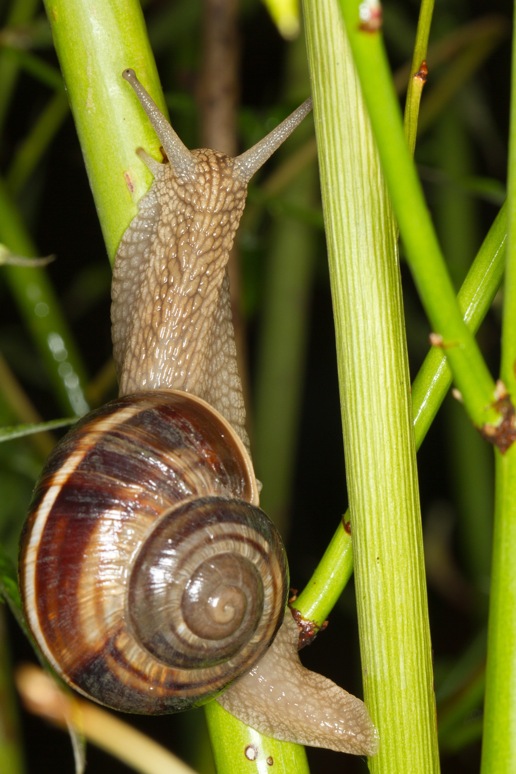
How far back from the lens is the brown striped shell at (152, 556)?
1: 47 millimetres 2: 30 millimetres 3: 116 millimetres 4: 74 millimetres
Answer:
3
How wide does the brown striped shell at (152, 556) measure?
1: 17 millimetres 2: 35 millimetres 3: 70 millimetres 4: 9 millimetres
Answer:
2
